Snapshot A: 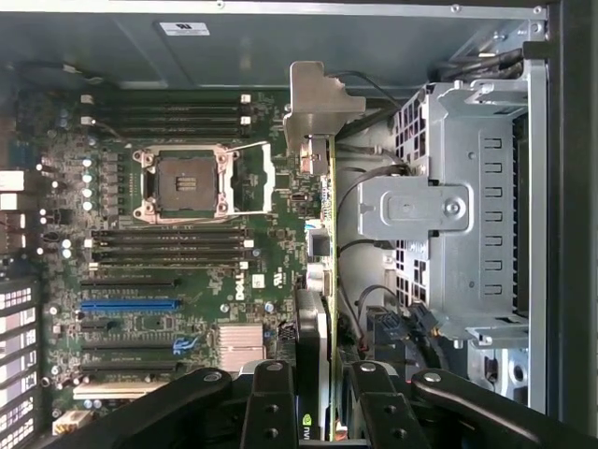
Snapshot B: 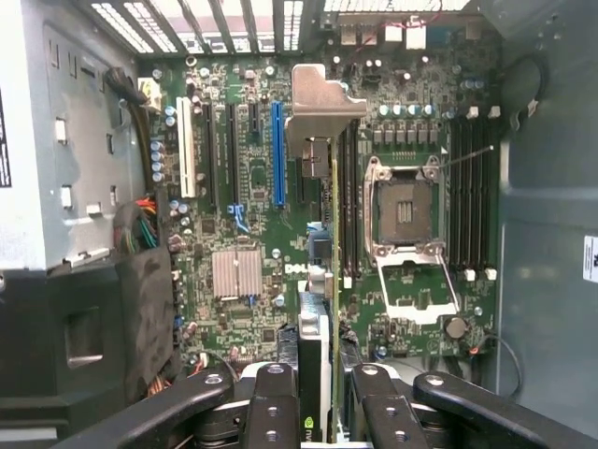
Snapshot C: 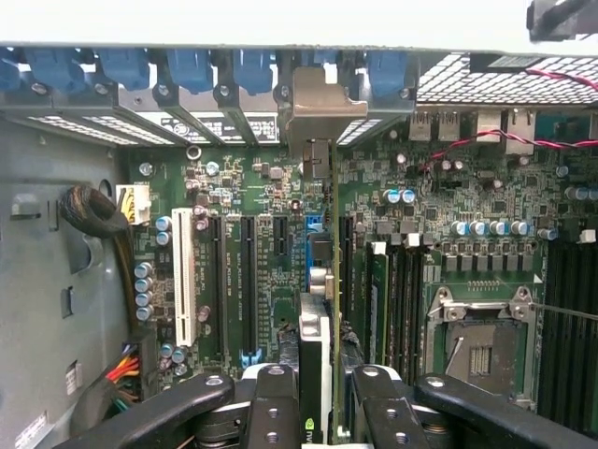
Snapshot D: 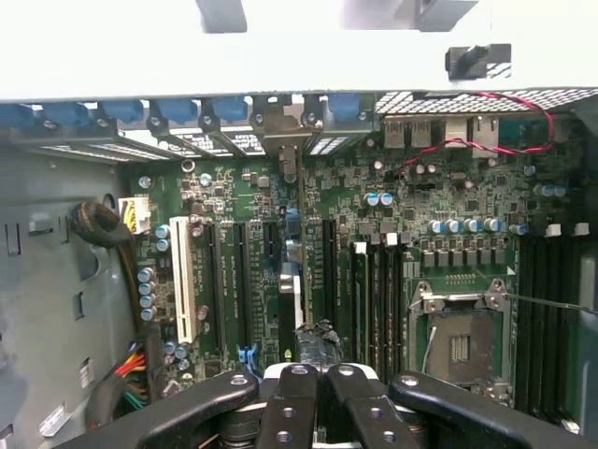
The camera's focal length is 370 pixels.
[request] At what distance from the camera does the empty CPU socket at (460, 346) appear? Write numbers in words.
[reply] two hundred seventy millimetres
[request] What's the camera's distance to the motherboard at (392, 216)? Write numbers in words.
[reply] two hundred sixty millimetres
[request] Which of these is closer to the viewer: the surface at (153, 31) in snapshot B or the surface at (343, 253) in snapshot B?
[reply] the surface at (153, 31) in snapshot B
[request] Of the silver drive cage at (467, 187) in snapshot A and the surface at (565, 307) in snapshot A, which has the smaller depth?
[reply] the surface at (565, 307) in snapshot A
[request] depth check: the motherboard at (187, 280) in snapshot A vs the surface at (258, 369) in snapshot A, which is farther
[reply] the motherboard at (187, 280) in snapshot A
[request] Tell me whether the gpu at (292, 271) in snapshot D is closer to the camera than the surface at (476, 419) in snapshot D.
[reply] no
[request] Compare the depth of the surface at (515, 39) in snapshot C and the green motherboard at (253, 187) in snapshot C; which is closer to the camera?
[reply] the surface at (515, 39) in snapshot C
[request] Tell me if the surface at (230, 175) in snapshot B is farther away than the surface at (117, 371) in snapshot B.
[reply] yes
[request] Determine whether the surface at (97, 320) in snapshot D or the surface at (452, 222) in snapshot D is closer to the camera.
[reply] the surface at (97, 320) in snapshot D
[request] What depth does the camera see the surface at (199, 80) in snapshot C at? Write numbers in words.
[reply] one hundred thirteen millimetres
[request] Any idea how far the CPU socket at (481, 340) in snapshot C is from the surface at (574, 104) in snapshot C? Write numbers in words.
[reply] one hundred fifty-five millimetres
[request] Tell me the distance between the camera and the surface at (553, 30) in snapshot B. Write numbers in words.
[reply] two hundred sixty-three millimetres
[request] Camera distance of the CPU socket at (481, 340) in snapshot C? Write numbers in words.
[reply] two hundred forty-nine millimetres
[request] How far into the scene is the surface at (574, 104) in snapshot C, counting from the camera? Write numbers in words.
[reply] two hundred two millimetres
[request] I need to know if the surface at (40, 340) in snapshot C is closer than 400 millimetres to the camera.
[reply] yes
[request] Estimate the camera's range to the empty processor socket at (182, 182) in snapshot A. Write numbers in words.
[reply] three hundred fifty-four millimetres
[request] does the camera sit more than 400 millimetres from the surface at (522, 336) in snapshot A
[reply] no
